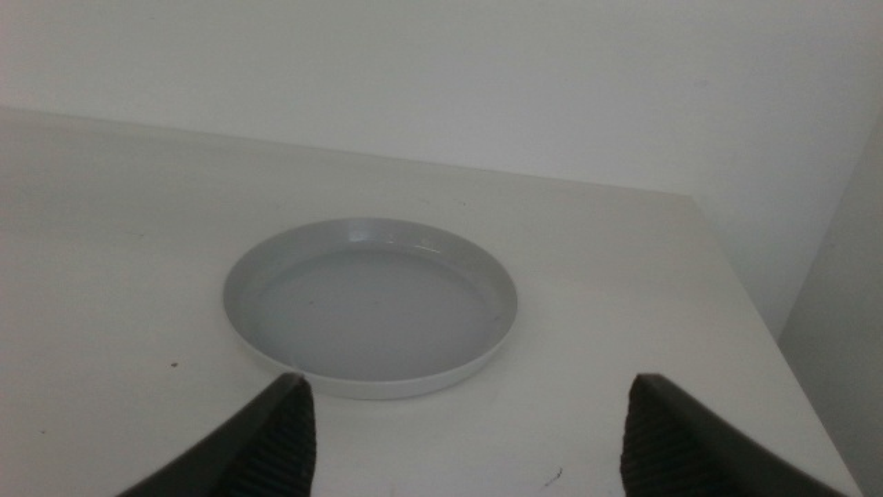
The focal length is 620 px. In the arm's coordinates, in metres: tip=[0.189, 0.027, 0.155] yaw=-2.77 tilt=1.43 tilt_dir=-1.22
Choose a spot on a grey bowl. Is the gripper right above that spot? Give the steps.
Grey bowl: pixel (369, 304)
Going straight down, the gripper lands: below the picture
Error right in the picture ≈ -0.041 m
Error up in the picture ≈ 0.258 m
Picture right, in the arm's axes = (cos(yaw), sin(yaw)) = (cos(-2.77), sin(-2.77)) = (-0.932, -0.363)
Picture up, in the arm's axes = (-sin(yaw), cos(yaw)) = (0.363, -0.932)
Move = error right · picture right + error up · picture up = -0.041 · (-0.932, -0.363) + 0.258 · (0.363, -0.932) = (0.132, -0.226) m
Target = tip + move = (0.189, 0.027) + (0.132, -0.226) = (0.321, -0.199) m
Length of the move = √(0.132² + (-0.226)²) = 0.262 m
Lined up (within 0.02 m)? 0.262 ≥ 0.02, so no
